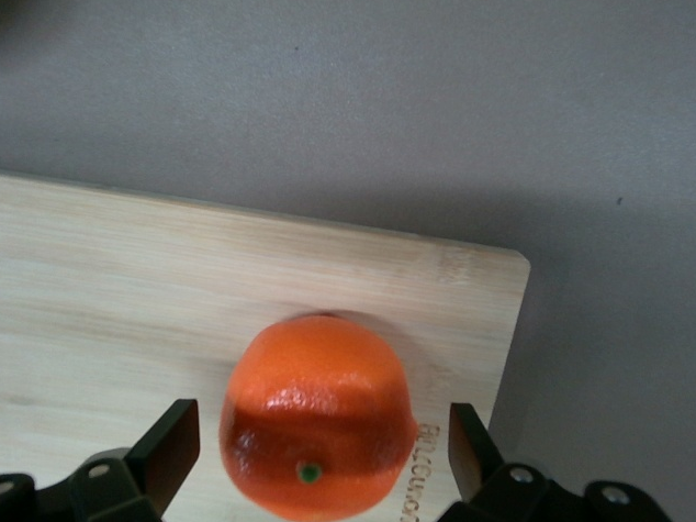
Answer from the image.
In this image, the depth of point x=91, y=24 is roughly 177 mm.
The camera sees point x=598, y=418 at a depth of 208 mm.
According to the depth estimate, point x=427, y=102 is 177 mm from the camera.
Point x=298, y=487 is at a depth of 144 mm.
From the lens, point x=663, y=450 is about 210 mm away.
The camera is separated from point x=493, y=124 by 178 mm.
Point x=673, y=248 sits 187 mm from the camera.
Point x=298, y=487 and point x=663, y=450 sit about 189 mm from each other.
